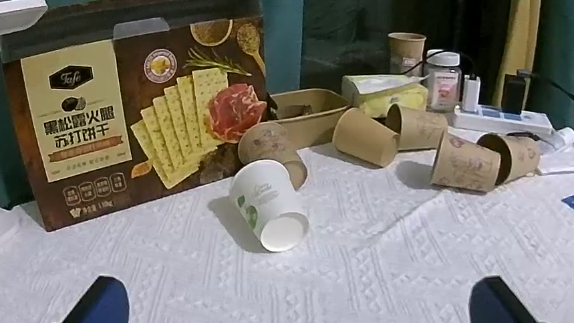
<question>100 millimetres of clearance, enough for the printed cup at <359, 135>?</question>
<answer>yep</answer>
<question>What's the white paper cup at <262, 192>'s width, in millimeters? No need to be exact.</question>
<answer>Something like 61 millimetres.</answer>
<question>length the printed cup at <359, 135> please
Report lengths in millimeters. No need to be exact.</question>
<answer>Probably 96 millimetres.</answer>
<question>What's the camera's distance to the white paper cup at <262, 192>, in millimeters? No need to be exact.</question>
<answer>Depth: 425 millimetres.</answer>
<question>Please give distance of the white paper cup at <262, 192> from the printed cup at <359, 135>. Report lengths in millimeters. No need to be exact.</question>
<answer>Close to 213 millimetres.</answer>
